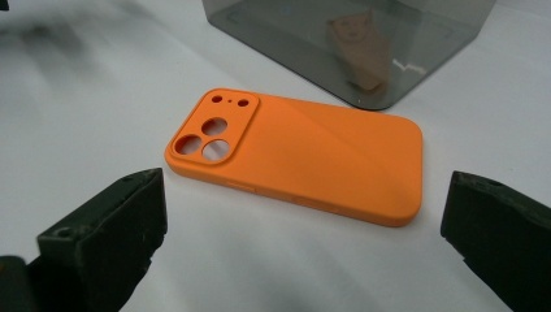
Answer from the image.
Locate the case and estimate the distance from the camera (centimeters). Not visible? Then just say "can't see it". (306, 151), 16.8 centimeters
